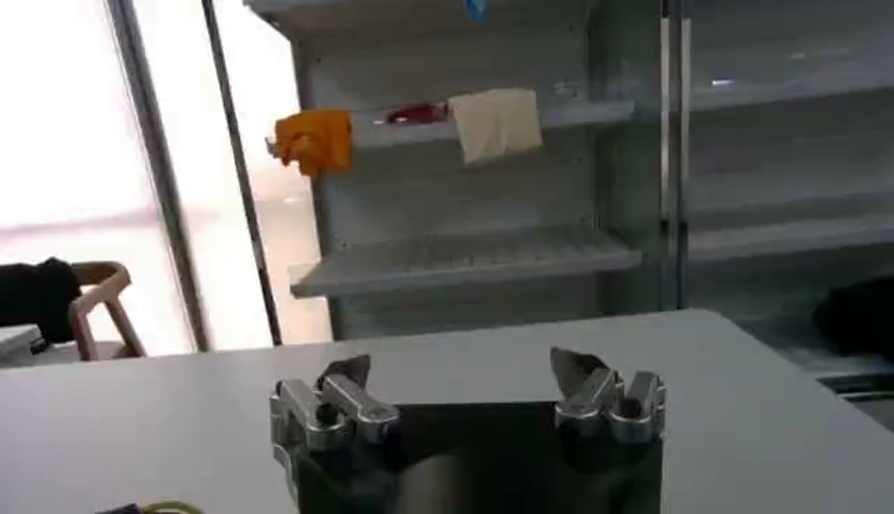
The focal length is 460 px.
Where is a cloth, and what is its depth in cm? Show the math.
Position in the image: (495, 115)
Edges: (458, 131), (538, 116)
Size in pixels = sqrt((538 - 458)^2 + (131 - 116)^2) = 81 px
Real size: about 19.0 cm
Depth = focal length * real size / size in pixels = 460 * 19.0 / 81 = 107.9 cm
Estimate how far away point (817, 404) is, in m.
0.402
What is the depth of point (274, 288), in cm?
181.6
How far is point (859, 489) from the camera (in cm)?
30.9
